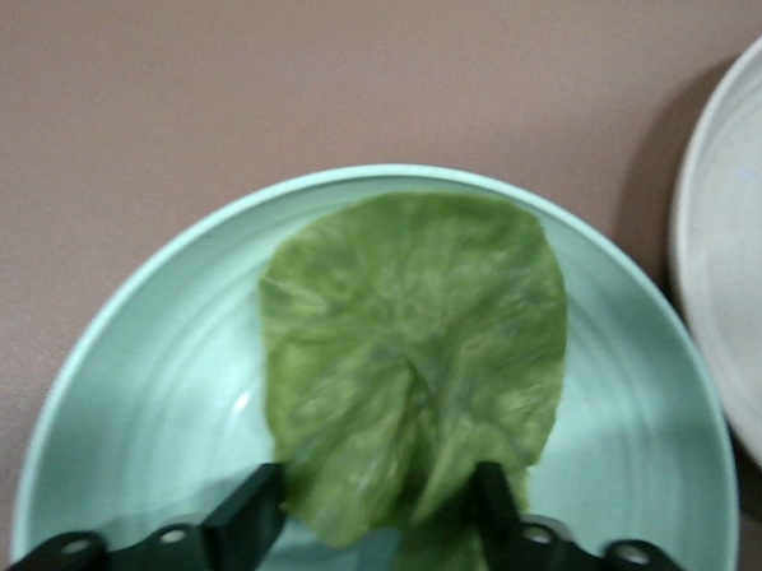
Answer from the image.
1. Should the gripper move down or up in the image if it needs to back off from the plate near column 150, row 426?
down
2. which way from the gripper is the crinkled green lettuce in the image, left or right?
right
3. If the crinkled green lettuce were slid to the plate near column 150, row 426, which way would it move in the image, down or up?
down
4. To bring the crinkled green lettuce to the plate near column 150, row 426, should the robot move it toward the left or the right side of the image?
left
